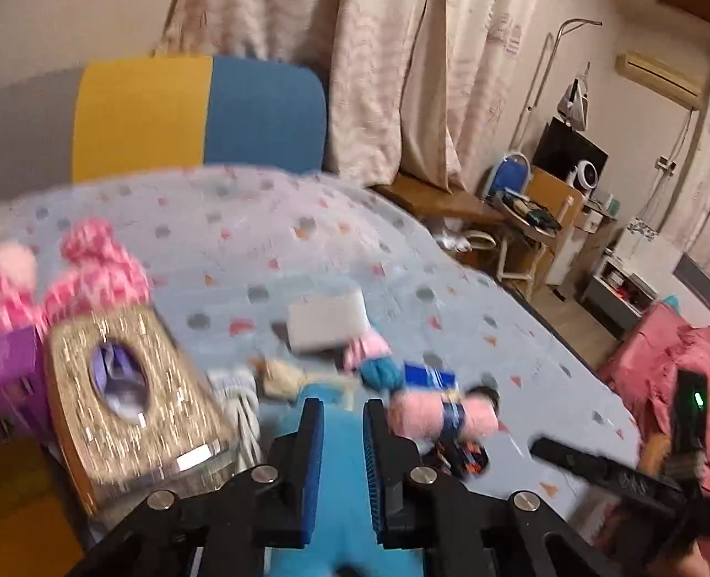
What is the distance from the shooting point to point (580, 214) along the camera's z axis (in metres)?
1.753

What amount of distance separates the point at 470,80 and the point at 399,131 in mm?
414

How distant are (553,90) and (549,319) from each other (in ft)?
4.708

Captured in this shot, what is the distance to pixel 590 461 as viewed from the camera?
146mm

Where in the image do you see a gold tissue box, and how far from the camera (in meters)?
(124,391), 0.178 meters

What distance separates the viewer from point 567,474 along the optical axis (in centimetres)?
32.4

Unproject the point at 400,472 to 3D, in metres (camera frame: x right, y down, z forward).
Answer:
(0.012, 0.046, 0.076)

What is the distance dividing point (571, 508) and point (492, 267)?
167.3cm

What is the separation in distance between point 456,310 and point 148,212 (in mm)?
607

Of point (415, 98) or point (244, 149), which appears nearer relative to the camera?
point (244, 149)

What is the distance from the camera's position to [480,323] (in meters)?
0.567

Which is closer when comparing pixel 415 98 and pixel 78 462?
pixel 78 462

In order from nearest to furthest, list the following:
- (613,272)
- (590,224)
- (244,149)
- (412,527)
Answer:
(412,527) < (244,149) < (590,224) < (613,272)

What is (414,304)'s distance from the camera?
21.29 inches

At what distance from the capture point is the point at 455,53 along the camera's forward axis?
1.023m

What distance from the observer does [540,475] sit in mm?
320

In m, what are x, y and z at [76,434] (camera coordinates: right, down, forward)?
(-0.170, 0.084, 0.139)

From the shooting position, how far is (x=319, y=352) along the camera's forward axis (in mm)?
411
